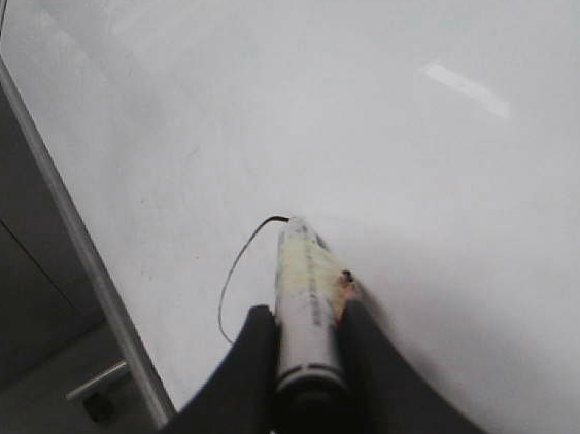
**Question:** Quick one: depth of the spot at (x=388, y=28) in centimetres? No need to be exact. Say it as you would aloud.
**Answer:** eighteen centimetres

**Question:** Of the two, the spot at (x=205, y=186) and the spot at (x=315, y=153), which is closest to the camera?
**Answer:** the spot at (x=315, y=153)

**Question:** Which one is closer to the lens, the spot at (x=484, y=388) or the spot at (x=329, y=48), in this image?
**Answer:** the spot at (x=484, y=388)

